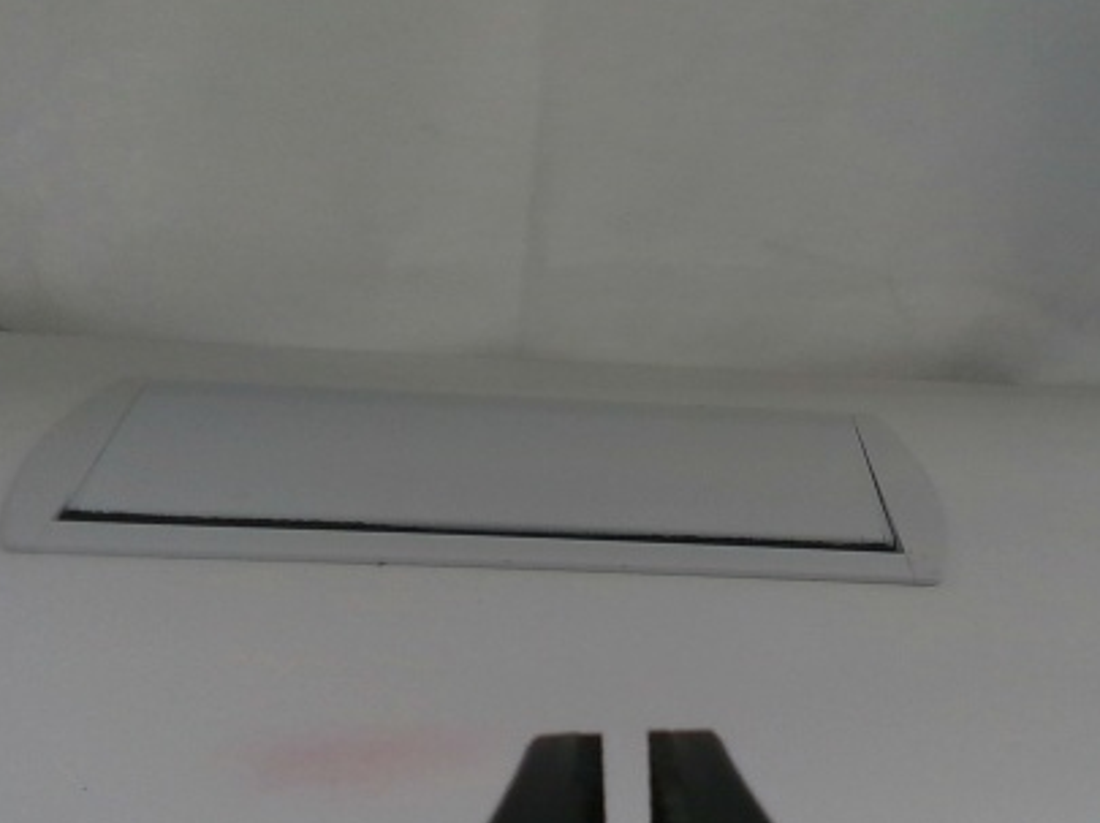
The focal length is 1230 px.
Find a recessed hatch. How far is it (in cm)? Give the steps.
Position in the image: (191, 468)
Opposite edges: (27, 464), (931, 495)
Size in pixels = sqrt((931 - 27)^2 + (495 - 464)^2) = 905 px
Real size: about 34.5 cm
Depth = focal length * real size / size in pixels = 1230 * 34.5 / 905 = 46.9 cm
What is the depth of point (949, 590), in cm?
43.7
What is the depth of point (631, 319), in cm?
56.5
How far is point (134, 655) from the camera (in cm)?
37.5
